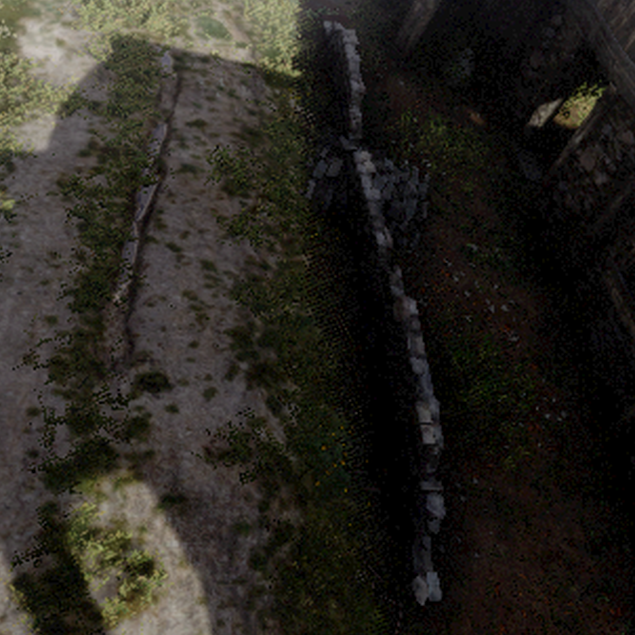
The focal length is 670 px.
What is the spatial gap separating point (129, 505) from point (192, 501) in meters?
0.55

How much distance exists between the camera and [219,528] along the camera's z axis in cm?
649

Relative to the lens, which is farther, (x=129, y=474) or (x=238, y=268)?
(x=238, y=268)

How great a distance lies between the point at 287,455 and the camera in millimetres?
7134

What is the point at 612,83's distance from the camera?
9.47m

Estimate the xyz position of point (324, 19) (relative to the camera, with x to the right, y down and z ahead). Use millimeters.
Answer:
(133, -5823, 12347)

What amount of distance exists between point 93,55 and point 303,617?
25.5 ft

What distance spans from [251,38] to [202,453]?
7367 millimetres

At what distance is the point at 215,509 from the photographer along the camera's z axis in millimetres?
6580

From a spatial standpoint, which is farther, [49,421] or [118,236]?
[118,236]

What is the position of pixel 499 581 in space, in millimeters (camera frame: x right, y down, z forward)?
(1851, 2591, 7278)

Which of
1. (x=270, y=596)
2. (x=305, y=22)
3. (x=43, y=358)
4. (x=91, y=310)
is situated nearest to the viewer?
(x=270, y=596)

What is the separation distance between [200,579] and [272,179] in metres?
5.19

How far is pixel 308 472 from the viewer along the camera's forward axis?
23.4ft

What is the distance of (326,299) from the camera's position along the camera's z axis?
8.59m

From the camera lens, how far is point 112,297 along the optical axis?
745 cm

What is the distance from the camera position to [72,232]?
306 inches

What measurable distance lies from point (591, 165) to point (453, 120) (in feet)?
9.71

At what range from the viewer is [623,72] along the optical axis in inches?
366

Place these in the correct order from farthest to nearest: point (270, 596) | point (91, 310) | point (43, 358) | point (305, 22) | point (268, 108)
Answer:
point (305, 22), point (268, 108), point (91, 310), point (43, 358), point (270, 596)

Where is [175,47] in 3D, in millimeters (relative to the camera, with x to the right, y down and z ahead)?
(-2282, -4358, 10297)

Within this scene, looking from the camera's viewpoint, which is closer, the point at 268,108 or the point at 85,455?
the point at 85,455

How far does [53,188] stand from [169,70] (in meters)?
3.07
